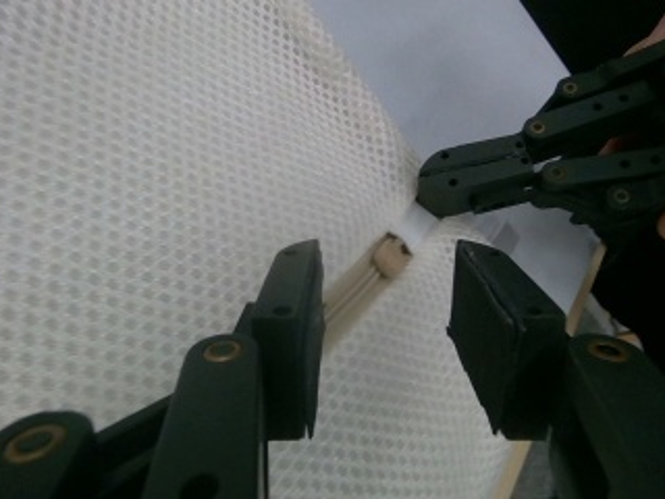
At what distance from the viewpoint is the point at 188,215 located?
0.13 metres

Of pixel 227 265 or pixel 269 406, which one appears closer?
pixel 269 406

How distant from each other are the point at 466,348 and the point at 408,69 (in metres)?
0.16

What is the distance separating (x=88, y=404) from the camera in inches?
4.05

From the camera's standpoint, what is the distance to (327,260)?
0.15 m

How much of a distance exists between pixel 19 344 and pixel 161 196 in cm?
5.0

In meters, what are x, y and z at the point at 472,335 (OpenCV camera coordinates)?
(0.028, 0.017, 0.090)

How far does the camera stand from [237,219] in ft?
0.45

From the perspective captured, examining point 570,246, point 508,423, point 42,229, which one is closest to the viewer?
point 508,423

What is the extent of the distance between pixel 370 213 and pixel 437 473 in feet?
0.29

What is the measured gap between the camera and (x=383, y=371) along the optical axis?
143 millimetres

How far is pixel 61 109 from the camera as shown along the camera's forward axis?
122 millimetres

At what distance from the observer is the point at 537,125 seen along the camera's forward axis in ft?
0.55

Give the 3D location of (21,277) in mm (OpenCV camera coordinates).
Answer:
(-72, 6, 105)

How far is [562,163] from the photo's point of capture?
161 mm

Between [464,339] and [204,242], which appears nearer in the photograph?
[464,339]

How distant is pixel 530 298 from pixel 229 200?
0.304 ft

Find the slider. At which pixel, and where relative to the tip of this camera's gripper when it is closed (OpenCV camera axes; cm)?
[387,256], offset (0.7, -0.5, 4.4)
